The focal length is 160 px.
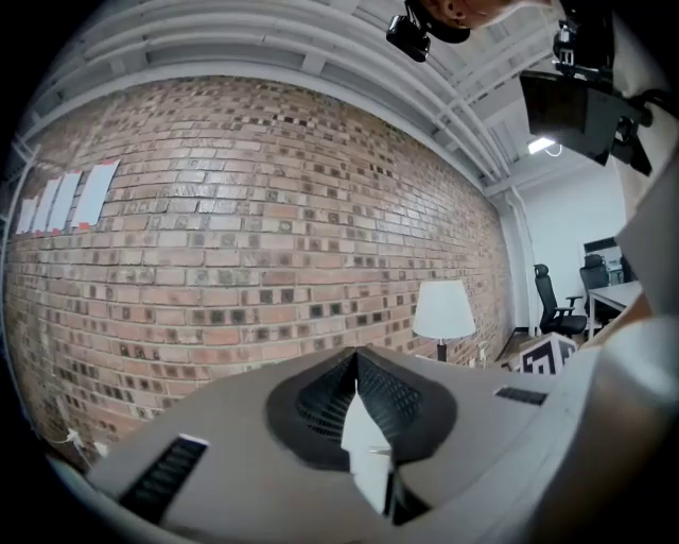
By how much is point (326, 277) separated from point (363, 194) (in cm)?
43.1

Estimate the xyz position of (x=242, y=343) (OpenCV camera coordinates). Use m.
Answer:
(-0.314, 0.233, 0.414)

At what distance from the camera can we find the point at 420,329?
0.46m

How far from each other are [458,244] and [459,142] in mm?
1082

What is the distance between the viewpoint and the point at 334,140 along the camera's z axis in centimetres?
68.2

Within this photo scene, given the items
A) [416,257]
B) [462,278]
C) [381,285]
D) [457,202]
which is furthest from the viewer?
[457,202]

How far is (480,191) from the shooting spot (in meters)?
1.69

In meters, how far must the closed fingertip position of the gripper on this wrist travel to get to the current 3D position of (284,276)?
0.45

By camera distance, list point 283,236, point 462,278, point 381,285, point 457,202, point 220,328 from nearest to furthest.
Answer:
point 220,328
point 283,236
point 381,285
point 462,278
point 457,202

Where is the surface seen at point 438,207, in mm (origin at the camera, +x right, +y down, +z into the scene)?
(675, -432, 1009)

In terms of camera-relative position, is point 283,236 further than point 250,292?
Yes

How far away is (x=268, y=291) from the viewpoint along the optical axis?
47.9cm

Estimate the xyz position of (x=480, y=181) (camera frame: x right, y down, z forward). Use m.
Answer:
(2.038, -1.306, 1.788)

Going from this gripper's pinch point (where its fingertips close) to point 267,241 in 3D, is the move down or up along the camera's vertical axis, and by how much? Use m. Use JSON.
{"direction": "up", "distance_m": 0.141}

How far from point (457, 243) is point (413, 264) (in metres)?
0.60

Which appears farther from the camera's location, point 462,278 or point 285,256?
point 462,278

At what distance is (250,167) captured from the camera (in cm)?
49.1

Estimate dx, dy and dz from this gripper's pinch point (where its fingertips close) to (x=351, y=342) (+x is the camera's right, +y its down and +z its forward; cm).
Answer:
(1.9, 23.2, 46.5)

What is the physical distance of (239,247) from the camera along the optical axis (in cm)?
45.4

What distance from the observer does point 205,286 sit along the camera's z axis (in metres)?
0.39

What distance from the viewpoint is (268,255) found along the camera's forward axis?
0.49 metres

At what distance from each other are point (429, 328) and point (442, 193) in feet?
3.74

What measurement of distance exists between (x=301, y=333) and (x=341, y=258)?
305mm

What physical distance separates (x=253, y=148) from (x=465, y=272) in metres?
1.50

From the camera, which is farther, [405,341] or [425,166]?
[425,166]

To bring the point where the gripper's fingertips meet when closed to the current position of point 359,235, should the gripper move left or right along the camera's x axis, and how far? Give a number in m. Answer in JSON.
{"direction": "right", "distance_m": 0.053}

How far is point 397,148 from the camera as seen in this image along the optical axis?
0.91 meters
